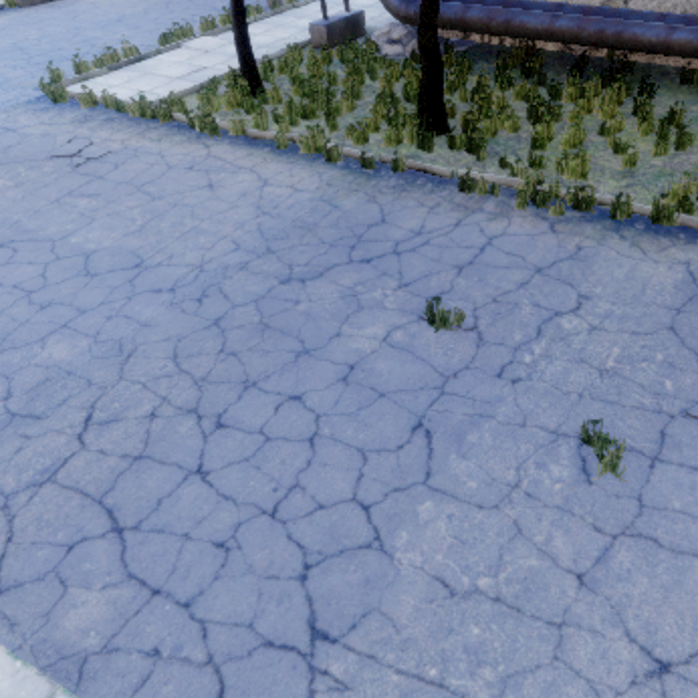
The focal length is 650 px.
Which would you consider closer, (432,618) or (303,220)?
(432,618)

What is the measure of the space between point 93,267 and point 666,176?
9.09 meters

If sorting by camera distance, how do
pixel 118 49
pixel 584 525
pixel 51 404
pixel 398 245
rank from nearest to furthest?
1. pixel 584 525
2. pixel 51 404
3. pixel 398 245
4. pixel 118 49

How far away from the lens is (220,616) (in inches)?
208

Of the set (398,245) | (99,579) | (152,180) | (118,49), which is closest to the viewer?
(99,579)

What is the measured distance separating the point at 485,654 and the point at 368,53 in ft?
50.3

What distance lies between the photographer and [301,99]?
45.0 feet

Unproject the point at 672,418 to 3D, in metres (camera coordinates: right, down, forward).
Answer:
(3.36, 0.72, 6.16)

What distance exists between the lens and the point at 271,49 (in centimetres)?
1845

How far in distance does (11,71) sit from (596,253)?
16019mm

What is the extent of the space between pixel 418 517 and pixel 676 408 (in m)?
2.99

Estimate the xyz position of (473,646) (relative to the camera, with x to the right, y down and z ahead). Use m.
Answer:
(0.96, 2.28, 4.68)

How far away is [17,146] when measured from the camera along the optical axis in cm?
1416

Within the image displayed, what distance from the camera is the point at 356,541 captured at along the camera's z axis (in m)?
5.62

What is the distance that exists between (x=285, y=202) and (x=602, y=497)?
740cm

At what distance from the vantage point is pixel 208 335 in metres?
8.36

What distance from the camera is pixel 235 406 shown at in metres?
7.26

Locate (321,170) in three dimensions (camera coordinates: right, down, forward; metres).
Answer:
(-0.36, -3.11, 11.95)

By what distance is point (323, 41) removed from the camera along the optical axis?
1792 centimetres

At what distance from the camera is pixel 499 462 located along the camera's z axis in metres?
6.06

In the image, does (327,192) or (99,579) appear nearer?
(99,579)

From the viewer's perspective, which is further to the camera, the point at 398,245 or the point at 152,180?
the point at 152,180

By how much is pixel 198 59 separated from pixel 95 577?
51.0 ft
